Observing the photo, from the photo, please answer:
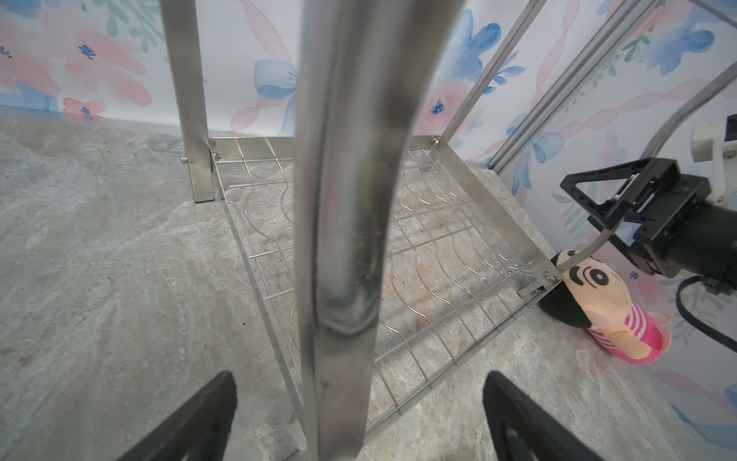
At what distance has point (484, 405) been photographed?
9.5 centimetres

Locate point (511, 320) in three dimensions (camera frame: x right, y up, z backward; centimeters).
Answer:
(19.8, -10.5, -34.3)

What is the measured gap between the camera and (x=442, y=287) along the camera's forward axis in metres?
0.353

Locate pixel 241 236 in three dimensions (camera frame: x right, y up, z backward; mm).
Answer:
(-135, -1, -287)

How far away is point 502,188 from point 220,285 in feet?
1.913

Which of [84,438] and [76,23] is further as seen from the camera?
[76,23]

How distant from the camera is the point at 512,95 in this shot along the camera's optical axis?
1.711 ft

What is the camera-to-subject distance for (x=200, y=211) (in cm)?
28.7

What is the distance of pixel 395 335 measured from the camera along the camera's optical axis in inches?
11.43

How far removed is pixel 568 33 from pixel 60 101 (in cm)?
75.8

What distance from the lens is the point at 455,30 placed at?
0.390 m

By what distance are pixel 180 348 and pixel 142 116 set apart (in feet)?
0.999

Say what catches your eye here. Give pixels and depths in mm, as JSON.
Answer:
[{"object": "pink plush doll", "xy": [598, 304], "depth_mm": 330}]

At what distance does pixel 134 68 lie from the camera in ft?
1.001

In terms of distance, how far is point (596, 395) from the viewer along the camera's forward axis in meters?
0.346

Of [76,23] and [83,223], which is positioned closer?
[83,223]

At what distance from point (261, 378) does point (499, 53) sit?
524 millimetres

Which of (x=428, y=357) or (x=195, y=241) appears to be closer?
(x=195, y=241)
